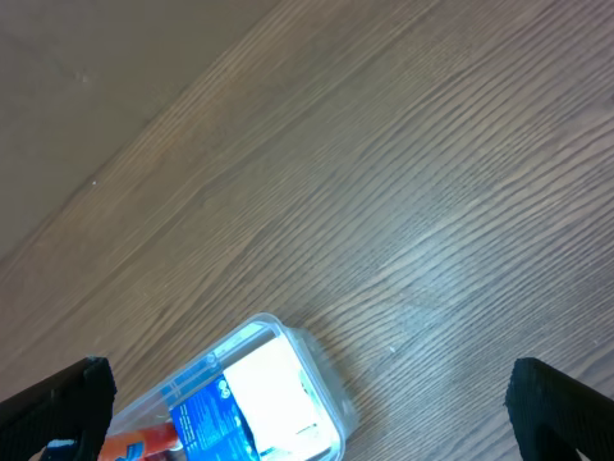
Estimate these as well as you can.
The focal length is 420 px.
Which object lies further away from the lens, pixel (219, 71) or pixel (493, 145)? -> Of pixel (219, 71) and pixel (493, 145), the one farther from the camera is pixel (219, 71).
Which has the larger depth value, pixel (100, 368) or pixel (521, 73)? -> As for pixel (100, 368) and pixel (521, 73), the farther away is pixel (521, 73).
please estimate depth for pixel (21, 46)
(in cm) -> The photo places pixel (21, 46) at a depth of 43.4 cm.
